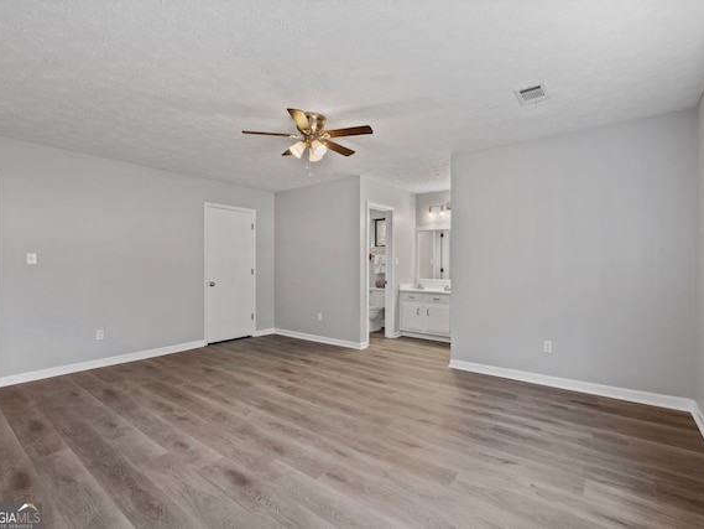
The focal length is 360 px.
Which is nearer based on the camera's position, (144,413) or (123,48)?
(123,48)

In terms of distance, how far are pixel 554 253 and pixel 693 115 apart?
5.00 ft

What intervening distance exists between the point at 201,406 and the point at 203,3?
2.94 m

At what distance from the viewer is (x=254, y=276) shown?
6188mm

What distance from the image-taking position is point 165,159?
4459 millimetres

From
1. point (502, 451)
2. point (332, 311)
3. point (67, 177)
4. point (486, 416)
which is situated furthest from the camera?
point (332, 311)

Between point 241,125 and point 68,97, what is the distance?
4.22 ft

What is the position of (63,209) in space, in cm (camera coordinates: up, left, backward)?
(61, 325, -416)

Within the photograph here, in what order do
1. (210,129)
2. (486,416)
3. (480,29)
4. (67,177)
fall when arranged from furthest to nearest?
(67,177)
(210,129)
(486,416)
(480,29)

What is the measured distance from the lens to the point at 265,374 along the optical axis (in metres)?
4.10

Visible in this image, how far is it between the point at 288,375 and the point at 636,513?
10.2ft

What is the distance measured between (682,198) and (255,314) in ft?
18.5

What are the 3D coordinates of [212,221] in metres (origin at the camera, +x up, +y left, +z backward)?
(0.66, 2.12, -5.57)

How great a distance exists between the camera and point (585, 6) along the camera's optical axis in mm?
1819

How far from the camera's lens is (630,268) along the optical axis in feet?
10.5

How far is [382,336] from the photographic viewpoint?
20.4 feet

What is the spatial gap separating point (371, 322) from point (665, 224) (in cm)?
452

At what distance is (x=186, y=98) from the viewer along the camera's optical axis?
9.36ft

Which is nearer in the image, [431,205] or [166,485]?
[166,485]

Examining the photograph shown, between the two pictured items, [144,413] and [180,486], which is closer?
[180,486]

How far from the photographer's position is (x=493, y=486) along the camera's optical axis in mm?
2037

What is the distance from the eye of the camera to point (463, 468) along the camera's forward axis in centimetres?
220

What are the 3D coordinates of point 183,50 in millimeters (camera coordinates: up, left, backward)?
(1293, 1015, -2213)
